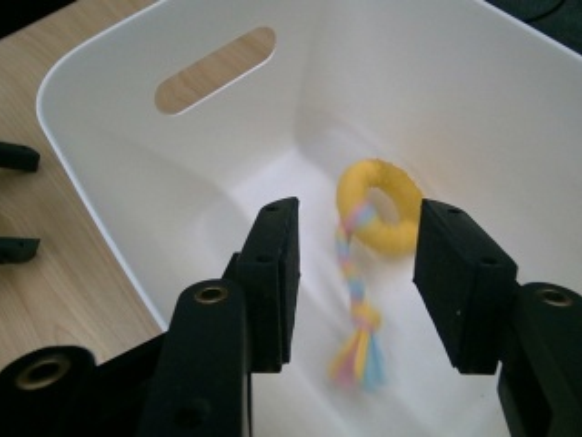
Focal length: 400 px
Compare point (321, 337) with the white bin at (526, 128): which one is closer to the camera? The white bin at (526, 128), I think.
